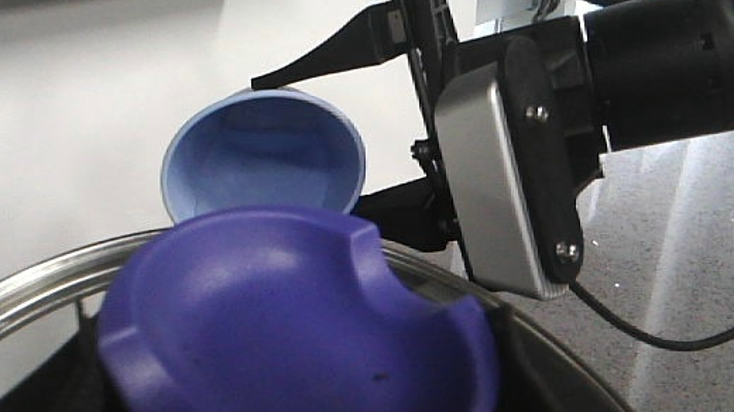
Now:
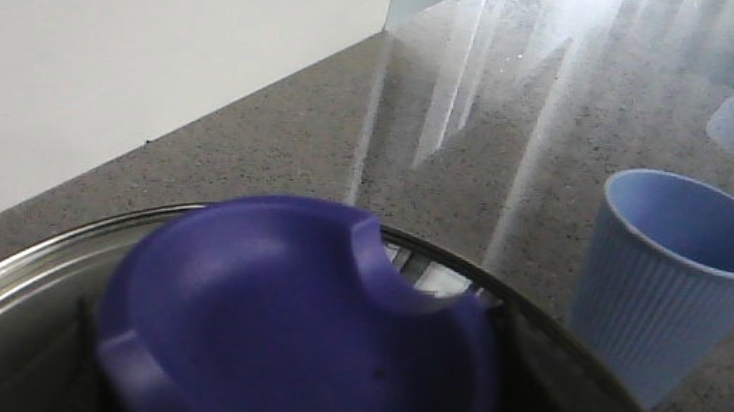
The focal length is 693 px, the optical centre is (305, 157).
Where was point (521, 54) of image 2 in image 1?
hidden
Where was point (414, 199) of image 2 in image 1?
hidden
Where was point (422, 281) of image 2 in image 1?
hidden
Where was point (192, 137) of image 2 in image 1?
hidden
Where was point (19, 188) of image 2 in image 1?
hidden
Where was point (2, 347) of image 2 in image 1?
hidden
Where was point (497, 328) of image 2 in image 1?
on the gripper
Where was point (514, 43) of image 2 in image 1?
hidden
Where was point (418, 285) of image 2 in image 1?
hidden
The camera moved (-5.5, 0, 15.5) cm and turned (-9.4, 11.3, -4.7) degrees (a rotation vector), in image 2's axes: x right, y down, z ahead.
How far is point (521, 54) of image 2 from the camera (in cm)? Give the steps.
Match in image 1: hidden, so can't triangulate
Estimated depth ≈ 74.3 cm
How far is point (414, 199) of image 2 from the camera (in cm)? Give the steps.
Match in image 1: hidden, so can't triangulate
Estimated depth ≈ 48.4 cm
